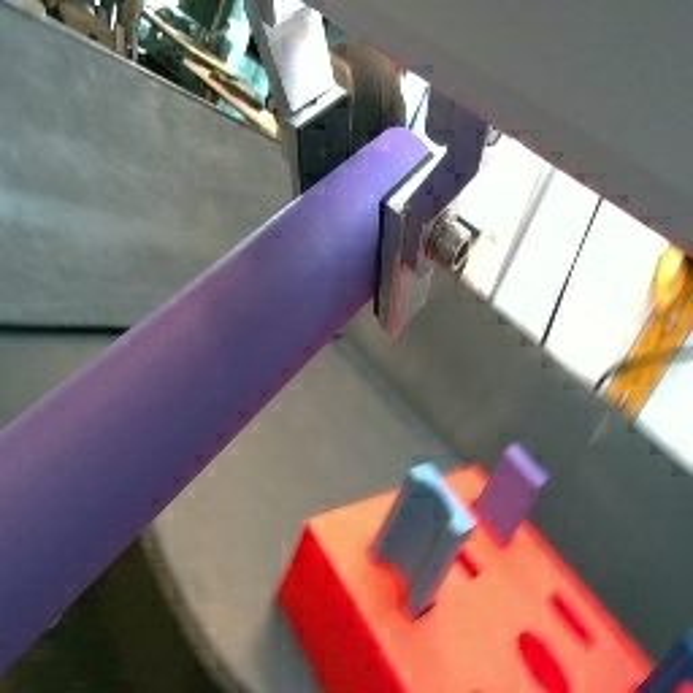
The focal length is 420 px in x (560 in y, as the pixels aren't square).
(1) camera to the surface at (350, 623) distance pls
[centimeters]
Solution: Close to 22.6 centimeters.
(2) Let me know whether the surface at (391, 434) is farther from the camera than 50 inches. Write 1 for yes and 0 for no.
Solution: 0
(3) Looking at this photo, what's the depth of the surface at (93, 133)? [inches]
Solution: Close to 14.9 inches.
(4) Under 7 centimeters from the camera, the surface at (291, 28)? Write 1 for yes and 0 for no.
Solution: 0
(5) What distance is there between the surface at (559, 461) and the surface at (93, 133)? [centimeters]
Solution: Best guess: 53.9 centimeters.
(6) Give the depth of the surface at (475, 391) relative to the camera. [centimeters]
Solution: About 53.0 centimeters from the camera.
